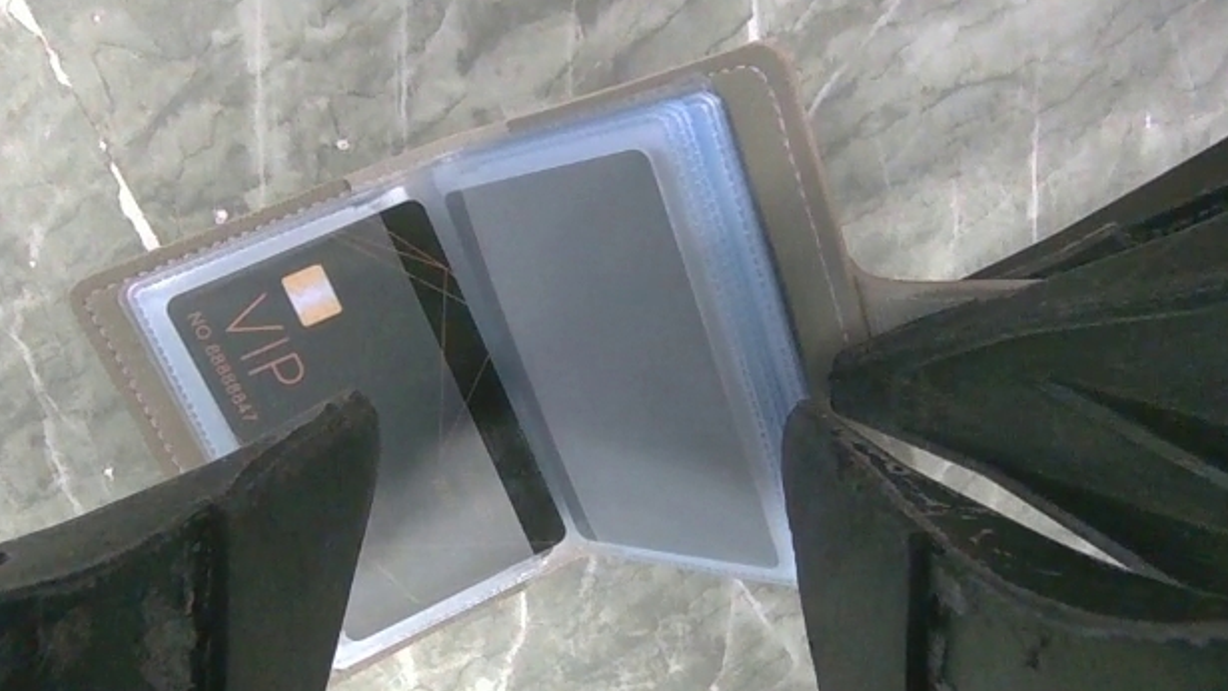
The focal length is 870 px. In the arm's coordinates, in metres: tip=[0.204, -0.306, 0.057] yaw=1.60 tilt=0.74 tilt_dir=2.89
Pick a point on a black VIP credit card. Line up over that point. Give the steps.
Black VIP credit card: pixel (342, 316)
Where the gripper would land: (549, 370)
Gap right in the picture ≈ -0.042 m
Gap up in the picture ≈ 0.011 m
Picture right, in the arm's axes = (cos(yaw), sin(yaw)) = (cos(1.60), sin(1.60)) = (-0.029, 1.000)
Picture up, in the arm's axes = (-sin(yaw), cos(yaw)) = (-1.000, -0.029)
Move = gap right × picture right + gap up × picture up = -0.042 × (-0.029, 1.000) + 0.011 × (-1.000, -0.029) = (-0.010, -0.042) m
Target = tip + move = (0.204, -0.306) + (-0.010, -0.042) = (0.194, -0.348) m
Length of the move = √((-0.010)² + (-0.042)²) = 0.043 m
Lined up before the move (within 0.02 m)? 0.043 ≥ 0.02, so no
